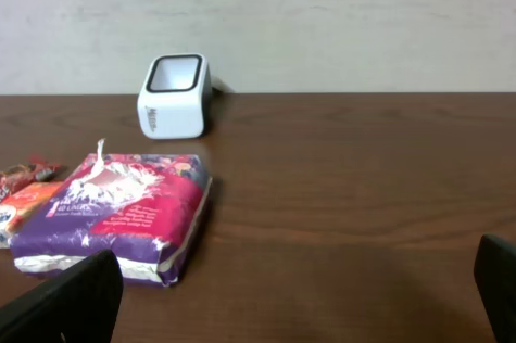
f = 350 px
TCP lateral offset to the packet @ (3, 219): left: 258 mm
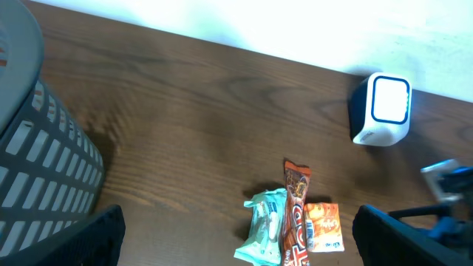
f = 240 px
TCP lateral offset to the grey basket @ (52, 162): left: 176 mm
